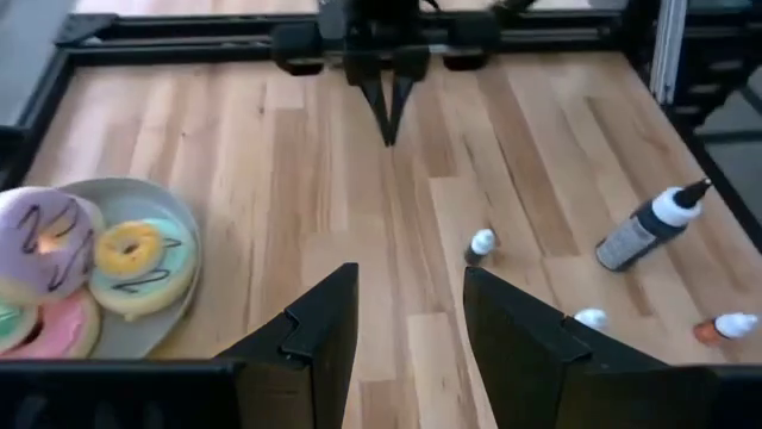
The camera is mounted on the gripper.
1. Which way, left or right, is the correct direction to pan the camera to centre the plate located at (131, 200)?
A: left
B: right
A
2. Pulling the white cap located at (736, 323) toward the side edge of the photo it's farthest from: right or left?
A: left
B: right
A
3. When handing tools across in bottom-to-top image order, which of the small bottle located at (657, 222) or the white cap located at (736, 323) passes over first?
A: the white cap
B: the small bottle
A
